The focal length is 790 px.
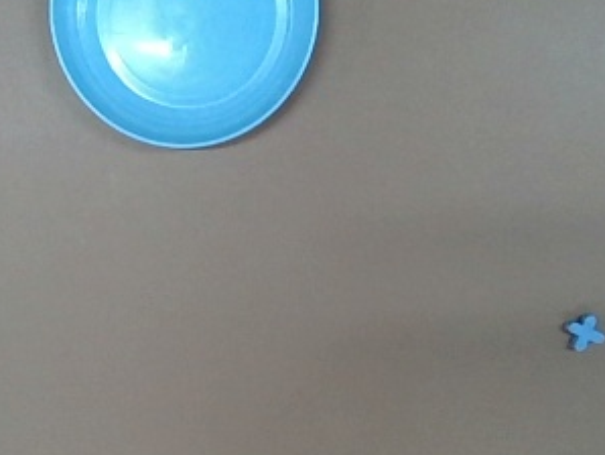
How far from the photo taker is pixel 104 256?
62.3 cm

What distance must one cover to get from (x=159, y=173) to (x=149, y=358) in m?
0.152

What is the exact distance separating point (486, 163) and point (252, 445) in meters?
0.295

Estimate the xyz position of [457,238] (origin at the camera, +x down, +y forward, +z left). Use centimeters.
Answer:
(0.9, 63.9, -12.1)

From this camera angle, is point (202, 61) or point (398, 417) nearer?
point (202, 61)

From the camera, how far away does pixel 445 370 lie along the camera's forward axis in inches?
25.63

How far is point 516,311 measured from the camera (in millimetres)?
649

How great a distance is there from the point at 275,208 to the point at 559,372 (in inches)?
10.48

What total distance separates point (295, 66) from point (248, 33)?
46 mm

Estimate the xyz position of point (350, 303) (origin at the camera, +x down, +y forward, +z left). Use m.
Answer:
(0.062, 0.640, -0.037)

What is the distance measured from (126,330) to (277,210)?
15.7 centimetres

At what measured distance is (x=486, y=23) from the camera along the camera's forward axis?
2.040ft

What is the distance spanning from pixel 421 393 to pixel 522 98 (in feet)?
0.803

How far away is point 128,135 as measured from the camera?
591mm

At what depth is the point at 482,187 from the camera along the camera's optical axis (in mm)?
636

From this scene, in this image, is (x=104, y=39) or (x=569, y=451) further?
(x=569, y=451)

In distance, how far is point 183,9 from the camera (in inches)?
23.72

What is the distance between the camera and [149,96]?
1.986 ft

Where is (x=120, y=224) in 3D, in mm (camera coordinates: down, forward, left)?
(-3, 621, 146)

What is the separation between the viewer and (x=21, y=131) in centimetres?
60.8
